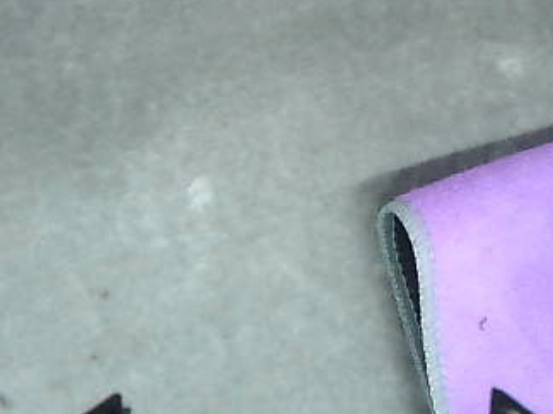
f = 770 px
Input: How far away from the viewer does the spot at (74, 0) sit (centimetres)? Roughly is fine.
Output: 24 cm
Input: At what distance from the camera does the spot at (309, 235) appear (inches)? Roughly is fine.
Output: 11 in
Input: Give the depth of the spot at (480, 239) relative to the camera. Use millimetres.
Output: 262 mm
